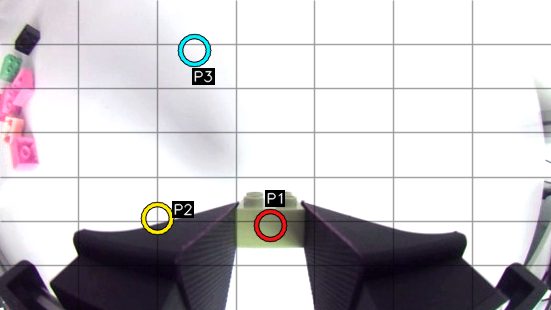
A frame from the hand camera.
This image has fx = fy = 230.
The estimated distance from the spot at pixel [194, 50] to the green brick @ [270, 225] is 5.4 inches.
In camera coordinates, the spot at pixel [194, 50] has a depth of 6.0 inches.
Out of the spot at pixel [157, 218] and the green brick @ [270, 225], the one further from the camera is the spot at pixel [157, 218].
